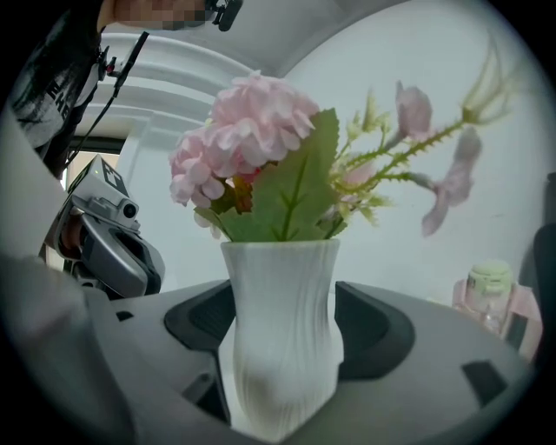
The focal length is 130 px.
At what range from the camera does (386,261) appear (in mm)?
350

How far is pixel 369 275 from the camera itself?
1.265 ft

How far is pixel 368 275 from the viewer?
38.8 centimetres

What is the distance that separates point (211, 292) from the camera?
6.2cm

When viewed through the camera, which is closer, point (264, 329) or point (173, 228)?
point (264, 329)

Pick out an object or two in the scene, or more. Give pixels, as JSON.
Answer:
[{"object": "pink bottle", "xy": [492, 295]}]

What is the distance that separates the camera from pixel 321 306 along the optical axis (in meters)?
0.065

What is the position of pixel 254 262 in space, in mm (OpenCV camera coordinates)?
(-12, 20, 61)

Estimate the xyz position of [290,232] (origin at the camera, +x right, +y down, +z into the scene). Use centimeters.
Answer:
(0.5, 0.6, 6.3)

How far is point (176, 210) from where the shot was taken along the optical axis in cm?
73.4

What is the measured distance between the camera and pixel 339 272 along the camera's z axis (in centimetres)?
47.6

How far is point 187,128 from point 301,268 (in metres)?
1.300

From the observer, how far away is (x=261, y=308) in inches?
2.43

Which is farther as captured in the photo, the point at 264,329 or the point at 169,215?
the point at 169,215

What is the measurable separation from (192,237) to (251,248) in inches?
36.46

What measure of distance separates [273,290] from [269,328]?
2.6 cm

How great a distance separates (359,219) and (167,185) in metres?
1.100

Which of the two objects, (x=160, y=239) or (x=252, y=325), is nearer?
(x=252, y=325)
